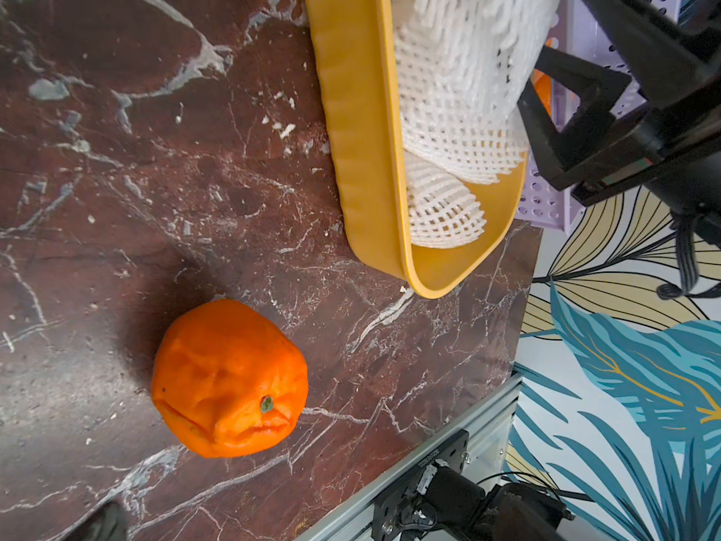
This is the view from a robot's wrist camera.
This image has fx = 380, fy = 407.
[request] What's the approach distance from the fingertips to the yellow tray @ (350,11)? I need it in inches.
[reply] roughly 6.2 in
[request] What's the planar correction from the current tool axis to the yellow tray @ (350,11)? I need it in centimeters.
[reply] right 1.9 cm and up 12.3 cm
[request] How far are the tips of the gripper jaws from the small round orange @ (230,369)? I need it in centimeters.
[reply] roughly 8.3 cm
